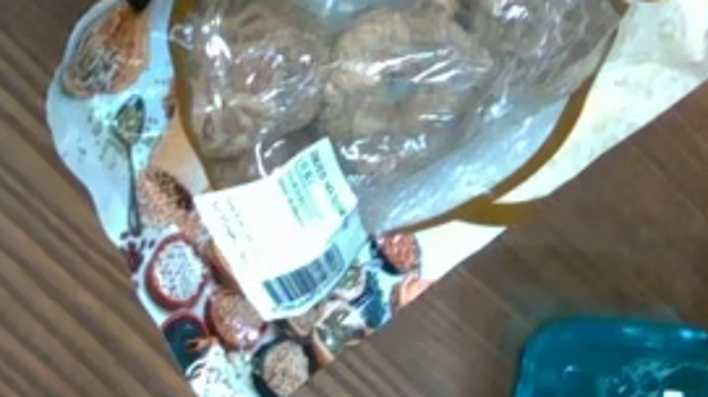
Judging by the image, how wide do you think the white barcode sticker at [283, 223] is? Round it. 4 cm
Distance of the snack bag at [382, 48] from the lens? Round it. 21 cm
